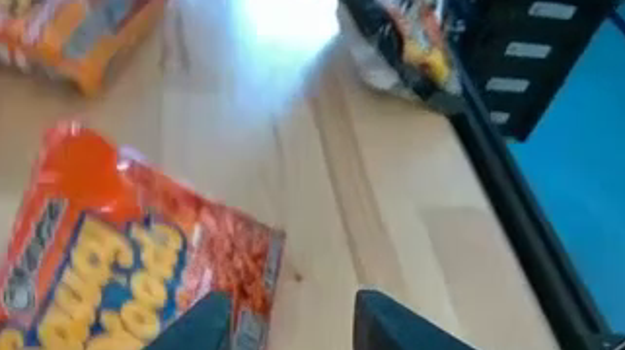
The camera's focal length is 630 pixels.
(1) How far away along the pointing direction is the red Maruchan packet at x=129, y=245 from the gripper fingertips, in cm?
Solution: The red Maruchan packet at x=129, y=245: 11.3 cm.
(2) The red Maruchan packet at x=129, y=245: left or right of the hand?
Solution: Looks like left.
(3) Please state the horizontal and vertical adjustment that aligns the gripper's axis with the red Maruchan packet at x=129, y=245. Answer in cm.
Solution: Go 4.8 cm to the left and 3.7 cm down.
